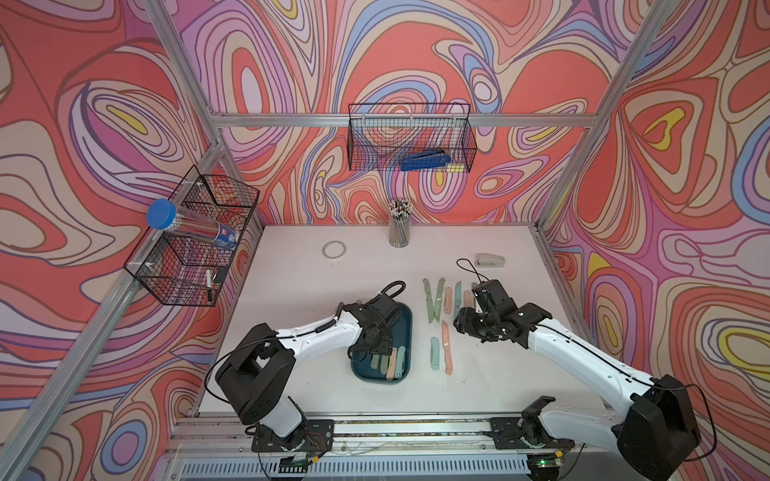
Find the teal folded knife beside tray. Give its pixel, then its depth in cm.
(434, 341), 91.0 cm
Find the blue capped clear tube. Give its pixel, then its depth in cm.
(162, 213), 63.8 cm
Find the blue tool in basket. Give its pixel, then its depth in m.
(421, 161), 0.839 m
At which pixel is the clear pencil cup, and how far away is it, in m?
(400, 225), 1.066 m
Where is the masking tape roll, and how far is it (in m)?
(333, 249), 1.144 m
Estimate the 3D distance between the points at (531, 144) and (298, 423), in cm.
108.1
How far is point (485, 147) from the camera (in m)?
1.014
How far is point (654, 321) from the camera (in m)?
0.735
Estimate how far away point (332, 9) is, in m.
0.735
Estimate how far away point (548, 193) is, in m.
1.167
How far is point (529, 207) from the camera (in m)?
1.223
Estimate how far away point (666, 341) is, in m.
0.701
